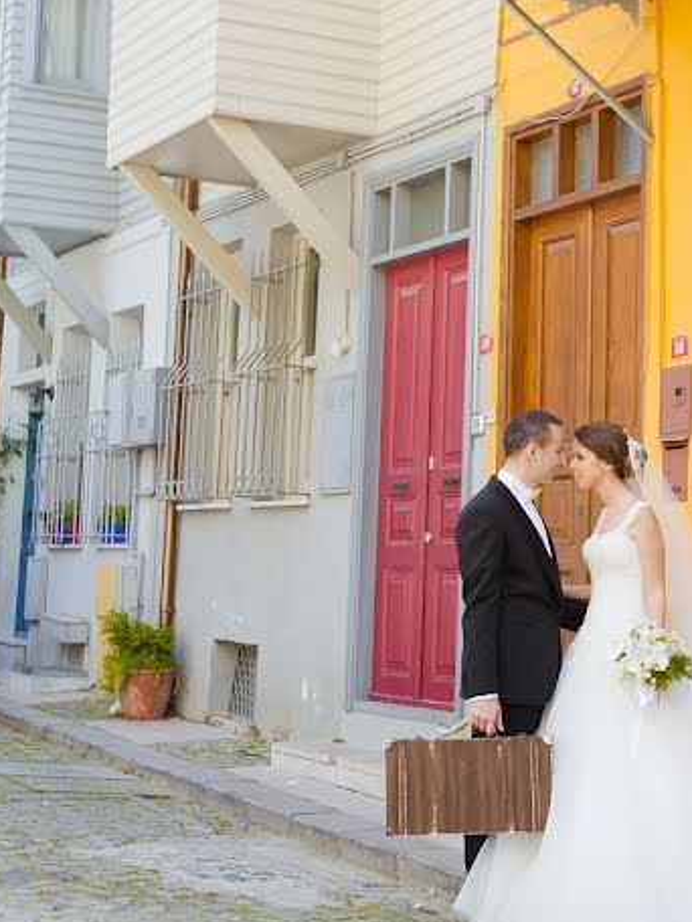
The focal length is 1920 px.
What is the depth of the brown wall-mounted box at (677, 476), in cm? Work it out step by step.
Opposite edges: (683, 446), (682, 500)
Real size ≈ 24.7 cm
Apparent size = √((683 - 682)² + (500 - 446)²) = 54 px
Depth = focal length · real size / apparent size = 1920 · 24.7 / 54 = 878.2 cm
